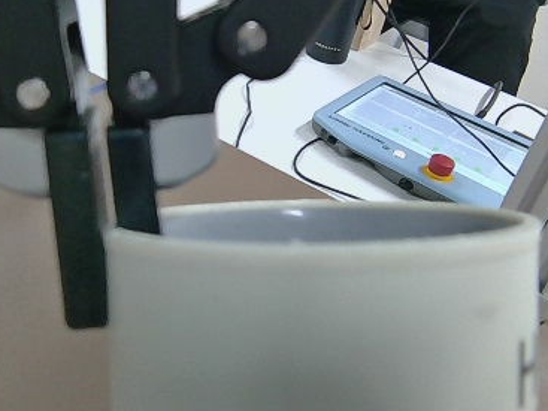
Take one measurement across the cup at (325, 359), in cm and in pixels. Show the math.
Actual span ≈ 6.6 cm
Opposite edges: (111, 359), (533, 359)
Apparent span = 533 - 111 = 422 px
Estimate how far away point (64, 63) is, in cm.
10.7
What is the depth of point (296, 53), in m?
0.115
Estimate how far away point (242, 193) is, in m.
0.563
